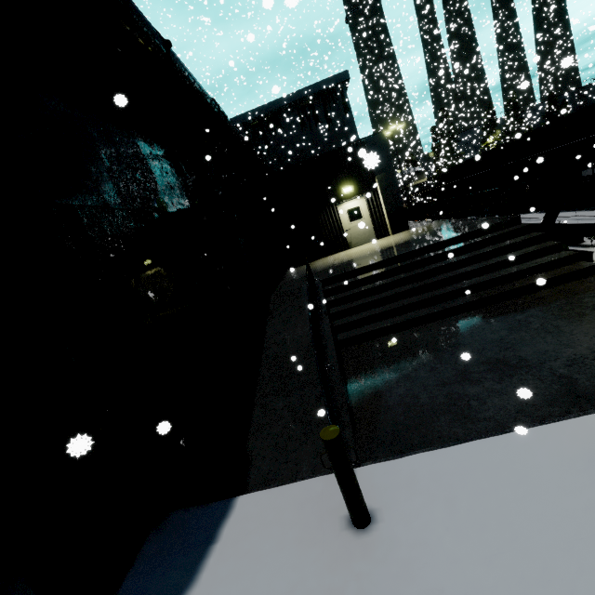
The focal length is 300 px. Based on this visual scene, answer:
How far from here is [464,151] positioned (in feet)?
248

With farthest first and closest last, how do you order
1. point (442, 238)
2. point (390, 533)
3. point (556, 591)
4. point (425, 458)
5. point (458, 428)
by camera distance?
1. point (442, 238)
2. point (458, 428)
3. point (425, 458)
4. point (390, 533)
5. point (556, 591)

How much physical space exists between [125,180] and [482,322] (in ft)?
29.2

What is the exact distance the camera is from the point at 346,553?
3006 mm

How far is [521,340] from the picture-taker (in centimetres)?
559

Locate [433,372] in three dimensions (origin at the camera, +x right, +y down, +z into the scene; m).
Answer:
(2.54, 1.40, 5.56)

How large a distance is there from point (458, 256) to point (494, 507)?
301 inches

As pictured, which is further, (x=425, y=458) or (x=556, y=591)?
(x=425, y=458)

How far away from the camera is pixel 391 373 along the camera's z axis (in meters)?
6.00

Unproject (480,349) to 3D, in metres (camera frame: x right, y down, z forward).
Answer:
(3.55, 1.00, 5.77)

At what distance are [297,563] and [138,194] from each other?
312 inches

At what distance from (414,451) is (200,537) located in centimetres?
297

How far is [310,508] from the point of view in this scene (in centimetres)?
362

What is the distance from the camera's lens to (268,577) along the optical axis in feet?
9.98

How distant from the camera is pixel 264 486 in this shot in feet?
14.1

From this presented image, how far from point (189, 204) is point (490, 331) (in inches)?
380

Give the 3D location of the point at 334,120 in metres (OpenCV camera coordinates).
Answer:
(3.64, -17.53, 29.45)

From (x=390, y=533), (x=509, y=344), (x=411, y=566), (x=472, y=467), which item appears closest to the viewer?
(x=411, y=566)

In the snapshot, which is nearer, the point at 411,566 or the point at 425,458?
the point at 411,566

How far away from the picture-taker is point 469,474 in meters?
3.37

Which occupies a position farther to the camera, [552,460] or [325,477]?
[325,477]

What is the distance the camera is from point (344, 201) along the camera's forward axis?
51.5ft

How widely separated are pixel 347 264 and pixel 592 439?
874 centimetres
